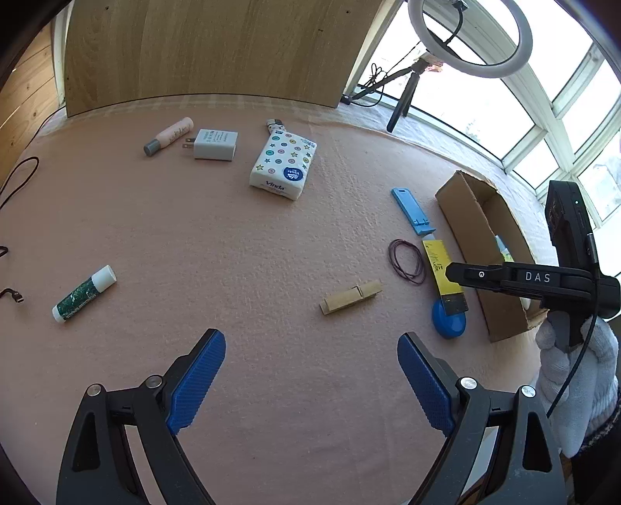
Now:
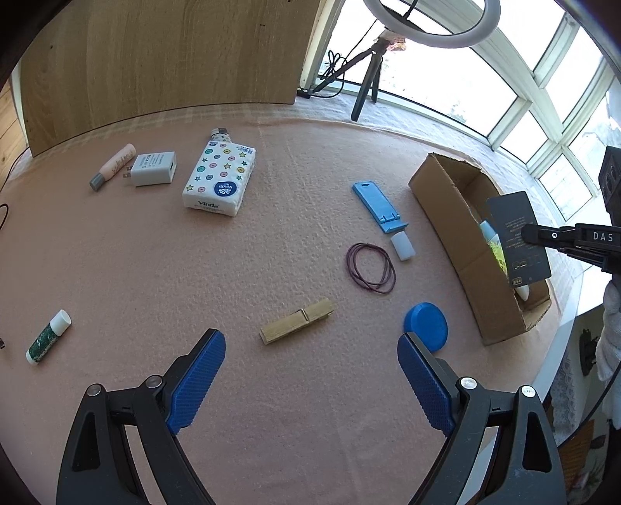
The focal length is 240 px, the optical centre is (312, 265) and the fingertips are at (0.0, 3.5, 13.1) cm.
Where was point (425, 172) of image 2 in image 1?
[451, 187]
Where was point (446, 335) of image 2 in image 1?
[464, 326]
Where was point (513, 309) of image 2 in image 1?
[518, 312]
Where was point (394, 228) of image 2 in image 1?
[425, 231]
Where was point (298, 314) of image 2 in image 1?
[355, 291]
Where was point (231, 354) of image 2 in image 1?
[294, 321]
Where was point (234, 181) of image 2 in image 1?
[301, 169]
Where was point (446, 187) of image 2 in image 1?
[470, 202]
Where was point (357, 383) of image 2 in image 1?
[396, 356]
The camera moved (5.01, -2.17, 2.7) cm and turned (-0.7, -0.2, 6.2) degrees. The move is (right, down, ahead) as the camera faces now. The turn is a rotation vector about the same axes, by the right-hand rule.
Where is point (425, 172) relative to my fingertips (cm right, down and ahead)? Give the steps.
Match in image 1: (451, 187)
Lens distortion: too large to triangulate
Depth ≈ 28.0 cm
Right of the camera ≈ 15.3 cm
Down from the camera ≈ -12.5 cm
Offset = (right, down, depth) - fingertips = (15.3, -12.5, 28.0) - (0.0, 3.5, 13.1) = (15.3, -16.0, 14.9) cm
Between the fingers? no
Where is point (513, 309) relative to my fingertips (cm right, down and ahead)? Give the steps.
Match in image 1: (518, 312)
Lens distortion: too large to triangulate
Depth ≈ 18.3 cm
Right of the camera ≈ 21.3 cm
Down from the camera ≈ 4.7 cm
Offset = (right, down, depth) - fingertips = (21.3, 4.7, 18.3) - (0.0, 3.5, 13.1) = (21.3, 1.2, 5.2) cm
Between the fingers? no
